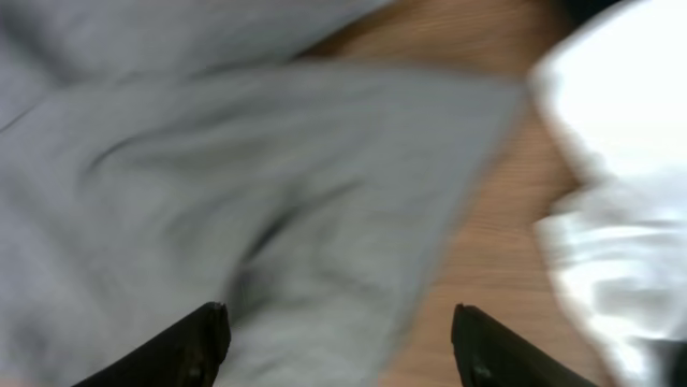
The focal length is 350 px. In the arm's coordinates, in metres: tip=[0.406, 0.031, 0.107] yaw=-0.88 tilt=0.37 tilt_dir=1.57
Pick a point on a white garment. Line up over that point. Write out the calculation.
White garment: pixel (609, 80)
Going straight down, the gripper lands at: (397, 215)
Offset right in the image ≈ 0.084 m
Offset up in the image ≈ 0.069 m
Image right, in the arm's axes = (cos(yaw), sin(yaw)) = (cos(-0.88), sin(-0.88)) = (0.637, -0.771)
Image up, in the arm's axes = (-sin(yaw), cos(yaw)) = (0.771, 0.637)
Move = offset right * image right + offset up * image up = 0.084 * (0.637, -0.771) + 0.069 * (0.771, 0.637) = (0.107, -0.021) m
Target = tip + move = (0.406, 0.031) + (0.107, -0.021) = (0.513, 0.010) m
Length of the move = sqrt(0.107^2 + (-0.021)^2) = 0.109 m
Lined up before moving (within 0.02 m)? 0.109 >= 0.02, so no
